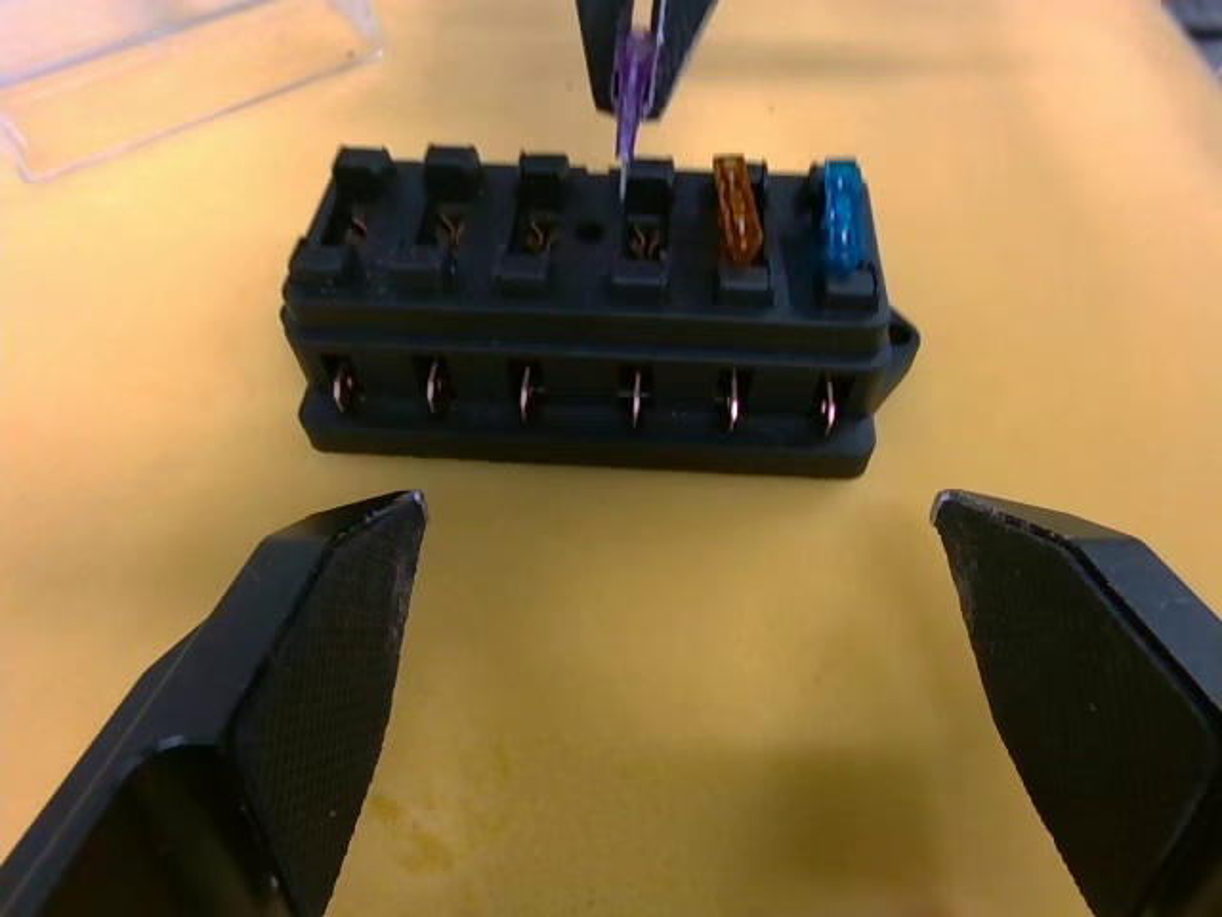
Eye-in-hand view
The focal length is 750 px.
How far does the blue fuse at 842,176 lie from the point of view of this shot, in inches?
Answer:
around 4.4 in
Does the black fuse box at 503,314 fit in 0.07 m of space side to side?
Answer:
yes
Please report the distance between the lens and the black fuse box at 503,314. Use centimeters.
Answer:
around 10.9 cm
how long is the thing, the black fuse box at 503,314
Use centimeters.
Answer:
around 10.1 cm
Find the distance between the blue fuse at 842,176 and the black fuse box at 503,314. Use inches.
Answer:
around 2.2 in
